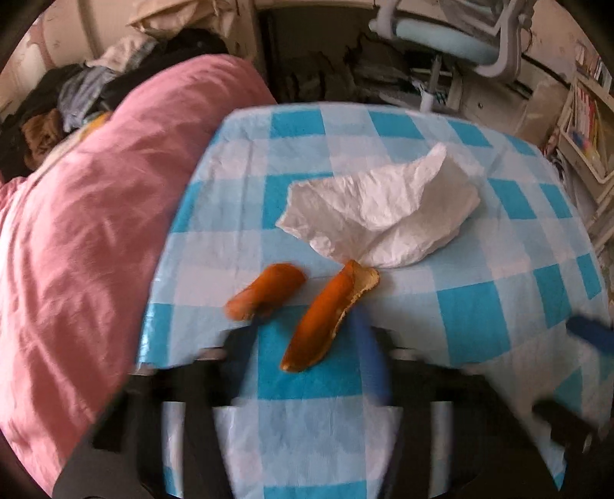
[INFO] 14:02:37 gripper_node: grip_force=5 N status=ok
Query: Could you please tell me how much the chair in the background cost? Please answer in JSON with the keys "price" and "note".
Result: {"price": null, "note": "I'm sorry, but the price of the chair can't be told from the photo."}
Query: Taking 7.9 cm as the threshold, is the blue-and-white checked cloth at 479,319 beyond it from the camera? Reply YES or NO.
Result: YES.
Query: Need depth of the spot at pixel 373,438 from the camera. [centimetres]
Result: Roughly 9.3 cm.
Query: Are the camera and the crumpled white tissue at 387,211 separated by more than 21 cm? Reply YES or NO.
Result: NO.
Query: I'd like the distance from the camera to the spot at pixel 308,304. [centimetres]
Result: Roughly 13.6 cm.
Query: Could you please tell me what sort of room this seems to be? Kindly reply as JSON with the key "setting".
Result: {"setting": "a lived-in room, possibly a bedroom, with an office-style chair and shelves in the background"}
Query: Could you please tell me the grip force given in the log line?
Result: The log line gives a grip force of 5 N.
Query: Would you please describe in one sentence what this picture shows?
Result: The picture shows two orange, peel-like pieces and a crumpled white tissue on a blue-and-white checked cloth, with pink bedding to the left and dark gripper fingers in the foreground.
